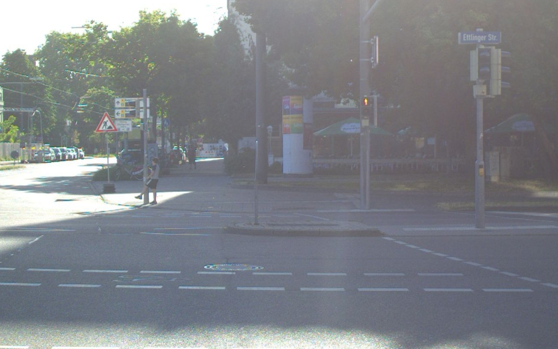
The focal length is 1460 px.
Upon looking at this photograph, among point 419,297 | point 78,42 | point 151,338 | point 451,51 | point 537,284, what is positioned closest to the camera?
point 151,338

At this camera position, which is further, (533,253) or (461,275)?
(533,253)

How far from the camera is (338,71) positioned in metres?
45.6

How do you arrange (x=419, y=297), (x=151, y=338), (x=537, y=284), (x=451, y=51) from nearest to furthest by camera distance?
1. (x=151, y=338)
2. (x=419, y=297)
3. (x=537, y=284)
4. (x=451, y=51)

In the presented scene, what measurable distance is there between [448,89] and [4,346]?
37237 millimetres

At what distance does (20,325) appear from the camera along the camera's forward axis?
12.8 m

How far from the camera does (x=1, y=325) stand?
12.9 m

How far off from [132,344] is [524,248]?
11.4m

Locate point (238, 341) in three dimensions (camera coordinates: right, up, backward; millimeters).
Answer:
(-333, -1374, -12096)

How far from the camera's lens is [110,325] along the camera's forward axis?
1302cm

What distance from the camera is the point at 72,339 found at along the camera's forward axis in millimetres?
11967

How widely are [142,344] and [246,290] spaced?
4.66 metres

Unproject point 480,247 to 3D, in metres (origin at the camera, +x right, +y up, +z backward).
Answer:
(3.06, -1.10, -22.16)

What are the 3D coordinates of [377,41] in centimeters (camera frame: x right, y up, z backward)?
(274, 366, -4061)

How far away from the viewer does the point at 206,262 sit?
1982 cm

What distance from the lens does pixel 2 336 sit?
1207 cm

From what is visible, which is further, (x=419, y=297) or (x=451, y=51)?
(x=451, y=51)

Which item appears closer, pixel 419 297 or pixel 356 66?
pixel 419 297

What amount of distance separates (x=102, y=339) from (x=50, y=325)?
1162 millimetres

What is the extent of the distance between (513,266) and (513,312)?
4863mm

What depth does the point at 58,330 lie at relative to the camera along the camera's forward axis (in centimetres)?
1260

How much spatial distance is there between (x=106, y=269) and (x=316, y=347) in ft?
23.0

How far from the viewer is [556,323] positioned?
13822 mm
